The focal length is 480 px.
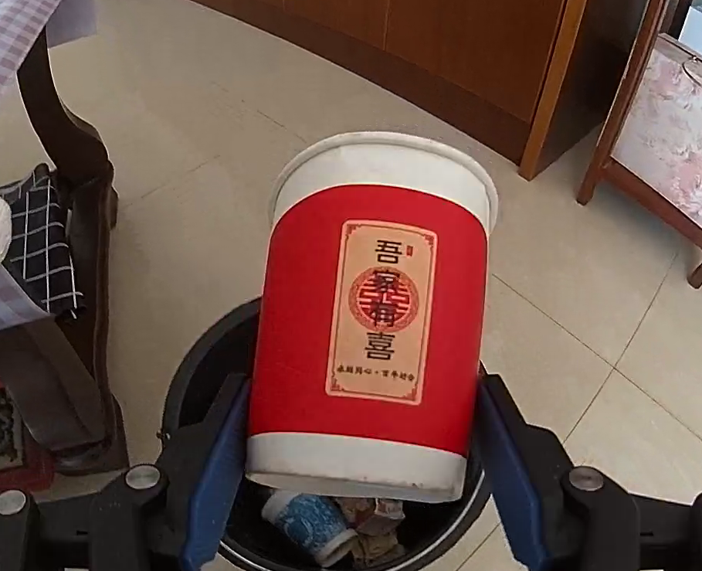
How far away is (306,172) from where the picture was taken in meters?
0.11

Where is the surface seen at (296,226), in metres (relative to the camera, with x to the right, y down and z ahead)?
(-0.013, -0.014, 0.109)

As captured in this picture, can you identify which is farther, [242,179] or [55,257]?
[242,179]

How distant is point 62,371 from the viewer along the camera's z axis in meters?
0.38

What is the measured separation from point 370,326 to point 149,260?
70.1 centimetres

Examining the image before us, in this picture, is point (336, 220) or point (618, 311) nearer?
point (336, 220)

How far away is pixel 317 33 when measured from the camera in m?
1.08

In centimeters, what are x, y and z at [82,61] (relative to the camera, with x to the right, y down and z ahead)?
(-85.1, -68.8, 119.1)

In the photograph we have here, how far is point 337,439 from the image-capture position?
87 millimetres

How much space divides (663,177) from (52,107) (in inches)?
39.29

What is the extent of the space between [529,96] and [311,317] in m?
0.81

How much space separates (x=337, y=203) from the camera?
106 millimetres

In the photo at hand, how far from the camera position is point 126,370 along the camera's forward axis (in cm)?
59.4

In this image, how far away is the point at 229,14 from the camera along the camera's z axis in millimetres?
1325

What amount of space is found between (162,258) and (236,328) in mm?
414

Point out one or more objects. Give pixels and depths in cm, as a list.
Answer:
- red paper cup (367,316): 9.6 cm
- black bin (201,378): 35.2 cm

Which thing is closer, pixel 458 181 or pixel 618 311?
pixel 458 181

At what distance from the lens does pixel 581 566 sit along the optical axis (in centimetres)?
5.6
